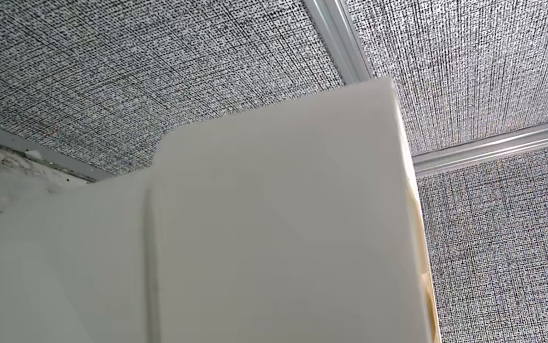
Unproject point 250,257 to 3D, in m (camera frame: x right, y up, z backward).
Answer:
(-0.004, -0.018, -0.083)

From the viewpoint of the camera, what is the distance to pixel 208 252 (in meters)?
0.088

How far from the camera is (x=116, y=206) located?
11.7cm

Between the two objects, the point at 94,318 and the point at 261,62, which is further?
the point at 261,62

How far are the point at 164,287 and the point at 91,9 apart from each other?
0.443 meters

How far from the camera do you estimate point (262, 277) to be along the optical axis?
0.264 feet

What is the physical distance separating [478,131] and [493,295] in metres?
0.301

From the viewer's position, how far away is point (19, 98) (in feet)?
1.901

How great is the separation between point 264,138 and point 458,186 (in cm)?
73.4

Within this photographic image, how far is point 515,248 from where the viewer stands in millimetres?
622

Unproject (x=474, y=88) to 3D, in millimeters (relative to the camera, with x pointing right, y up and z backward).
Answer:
(320, 126, -556)

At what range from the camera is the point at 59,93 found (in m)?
0.578

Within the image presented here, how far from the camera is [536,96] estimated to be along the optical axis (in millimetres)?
569

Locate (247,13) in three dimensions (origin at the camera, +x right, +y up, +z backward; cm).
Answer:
(-2.1, 16.0, -46.0)

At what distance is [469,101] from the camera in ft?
1.909

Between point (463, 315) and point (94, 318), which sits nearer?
point (94, 318)

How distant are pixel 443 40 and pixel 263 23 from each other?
22.7cm

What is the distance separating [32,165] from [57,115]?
0.072 metres

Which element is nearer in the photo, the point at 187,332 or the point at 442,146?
the point at 187,332

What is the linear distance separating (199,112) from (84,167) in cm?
20.7

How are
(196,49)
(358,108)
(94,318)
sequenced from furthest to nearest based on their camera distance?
(196,49) → (94,318) → (358,108)

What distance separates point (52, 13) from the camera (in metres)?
0.474

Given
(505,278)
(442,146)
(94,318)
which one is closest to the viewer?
(94,318)
